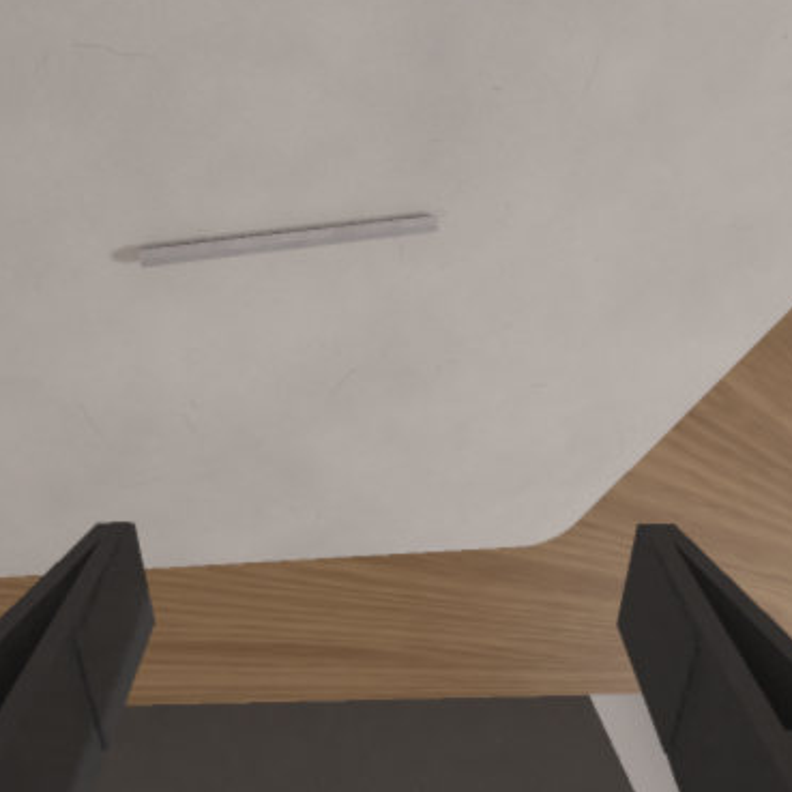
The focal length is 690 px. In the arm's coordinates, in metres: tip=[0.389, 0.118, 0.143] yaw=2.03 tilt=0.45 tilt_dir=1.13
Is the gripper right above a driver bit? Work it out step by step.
Driver bit: at (286, 241)
Where the gripper would land: (273, 221)
Offset right in the picture ≈ 0.002 m
Offset up in the picture ≈ -0.003 m
Picture right, in the arm's axes = (cos(yaw), sin(yaw)) = (cos(2.03), sin(2.03)) = (-0.443, 0.896)
Picture up, in the arm's axes = (-sin(yaw), cos(yaw)) = (-0.896, -0.443)
Move = offset right × picture right + offset up × picture up = 0.002 × (-0.443, 0.896) + (-0.003) × (-0.896, -0.443) = (0.002, 0.003) m
Target = tip + move = (0.389, 0.118) + (0.002, 0.003) = (0.391, 0.121) m
Length of the move = √(0.002² + 0.003²) = 0.004 m
Lined up (within 0.02 m)? 0.004 < 0.02, so yes
